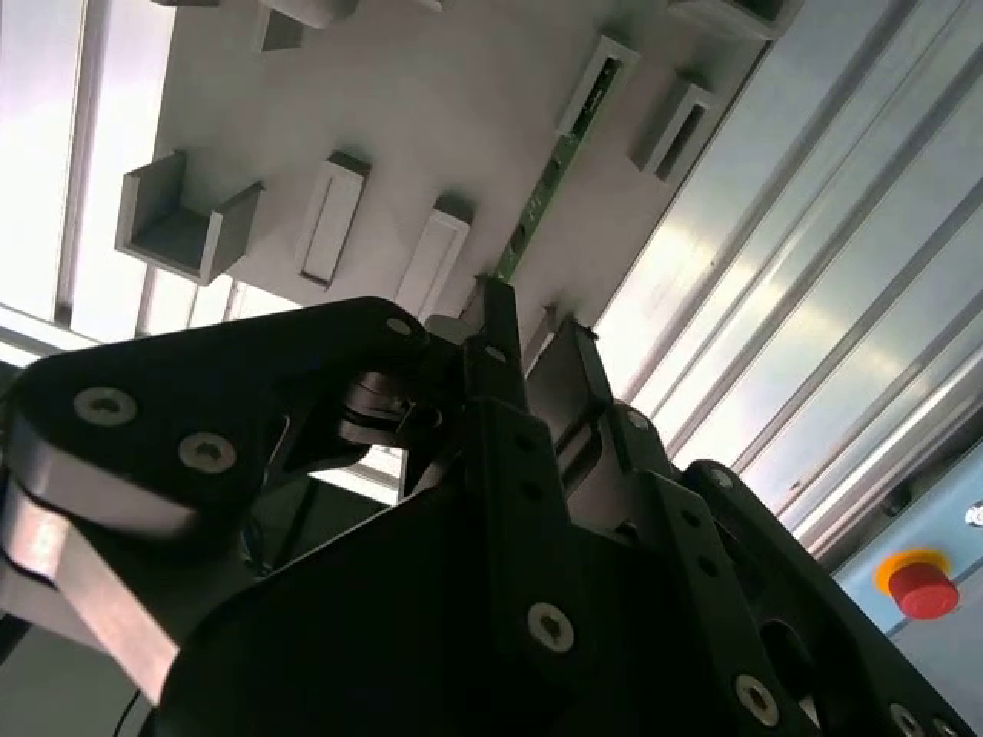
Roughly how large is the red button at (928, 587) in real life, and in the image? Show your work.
Actual span ≈ 2.7 cm
Opposite edges: (899, 605), (947, 577)
Span in the image = √((947 − 899)² + (605 − 577)²) = 56 px
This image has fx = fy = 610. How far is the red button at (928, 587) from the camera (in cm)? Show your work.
Distance from the camera = focal length × actual span ÷ span in the image = 610 × 2.7 ÷ 56 = 29.4 cm
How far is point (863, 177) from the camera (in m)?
0.255
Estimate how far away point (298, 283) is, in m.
0.282
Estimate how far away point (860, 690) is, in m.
0.083
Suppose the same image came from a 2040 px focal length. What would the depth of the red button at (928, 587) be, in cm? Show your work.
Distance from the camera = focal length × actual span ÷ span in the image = 2040 × 2.7 ÷ 56 = 98.4 cm
